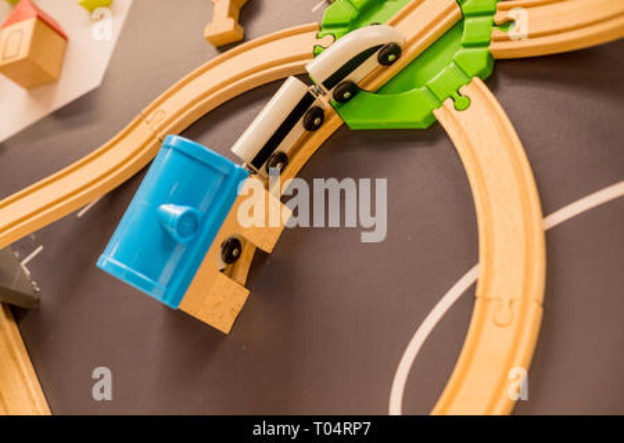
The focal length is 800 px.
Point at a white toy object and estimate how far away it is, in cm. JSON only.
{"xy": [314, 98], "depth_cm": 50.9}
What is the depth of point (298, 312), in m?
0.503
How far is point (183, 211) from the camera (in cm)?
45.8
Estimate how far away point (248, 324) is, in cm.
51.5
